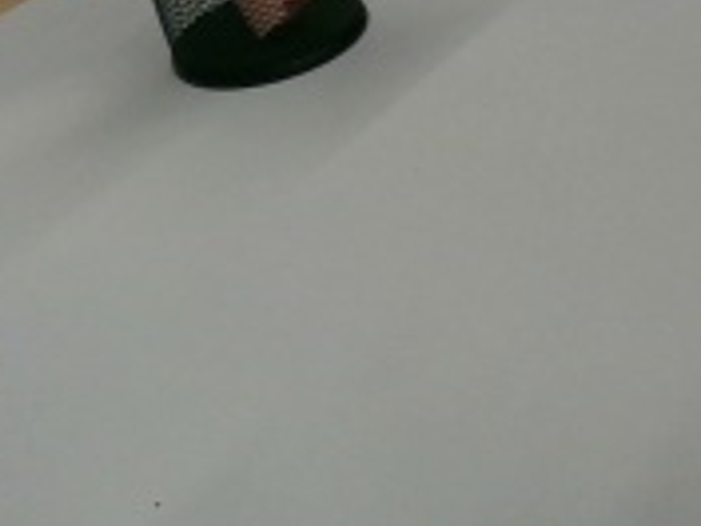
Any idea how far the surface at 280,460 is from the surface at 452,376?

0.043 metres

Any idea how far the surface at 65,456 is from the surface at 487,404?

0.099 metres

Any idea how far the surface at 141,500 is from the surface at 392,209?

0.112 metres

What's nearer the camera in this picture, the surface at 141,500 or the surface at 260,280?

The surface at 141,500

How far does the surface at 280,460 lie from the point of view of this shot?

0.187 metres

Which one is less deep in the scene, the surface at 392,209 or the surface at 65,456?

The surface at 65,456

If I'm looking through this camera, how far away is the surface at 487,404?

0.189 metres

